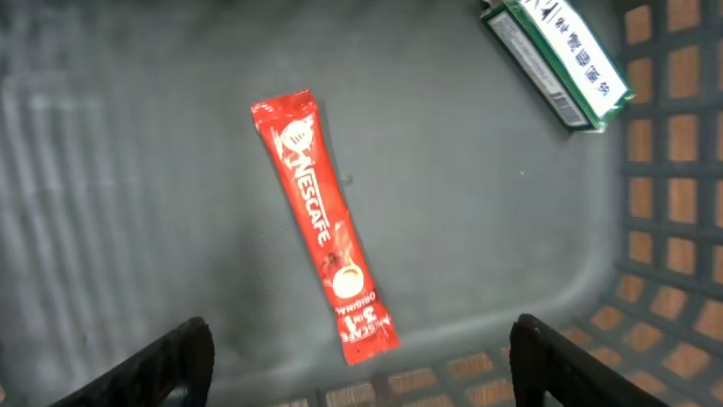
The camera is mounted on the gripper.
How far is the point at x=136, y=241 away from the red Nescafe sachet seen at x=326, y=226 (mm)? ~100 mm.
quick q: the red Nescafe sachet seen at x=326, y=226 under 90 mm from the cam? No.
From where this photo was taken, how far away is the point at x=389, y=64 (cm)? ~21 cm.
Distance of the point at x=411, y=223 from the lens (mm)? ~226 mm.
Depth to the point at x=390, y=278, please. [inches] ~9 in.
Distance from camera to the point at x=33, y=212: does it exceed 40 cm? No.
